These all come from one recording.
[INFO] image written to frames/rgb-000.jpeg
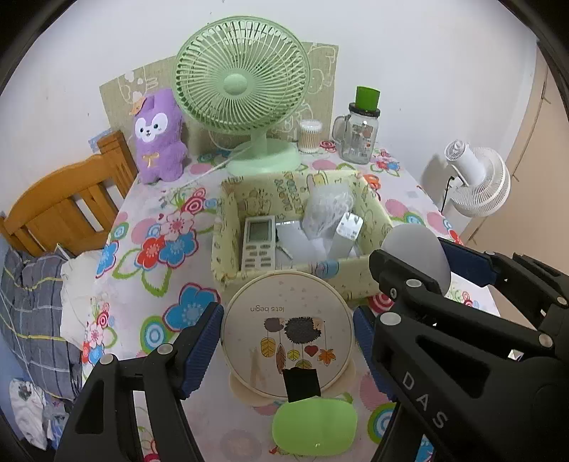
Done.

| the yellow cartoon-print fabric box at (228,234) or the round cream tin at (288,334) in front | The round cream tin. |
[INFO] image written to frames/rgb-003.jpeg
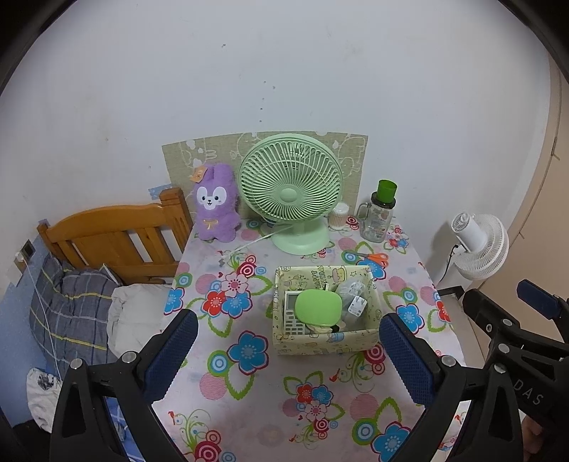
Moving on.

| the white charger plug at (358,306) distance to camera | 40.9 cm. |
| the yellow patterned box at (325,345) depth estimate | 34.5 cm. |
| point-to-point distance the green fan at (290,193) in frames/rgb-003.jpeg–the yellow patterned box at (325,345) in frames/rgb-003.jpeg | 28.7 cm. |
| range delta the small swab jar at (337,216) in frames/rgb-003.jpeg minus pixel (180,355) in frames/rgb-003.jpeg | 55.4 cm. |
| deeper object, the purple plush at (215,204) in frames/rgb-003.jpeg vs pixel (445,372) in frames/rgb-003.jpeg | The purple plush at (215,204) in frames/rgb-003.jpeg. |
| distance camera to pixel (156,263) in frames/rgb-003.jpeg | 79.7 cm. |
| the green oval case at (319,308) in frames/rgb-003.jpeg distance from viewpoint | 41.0 cm. |
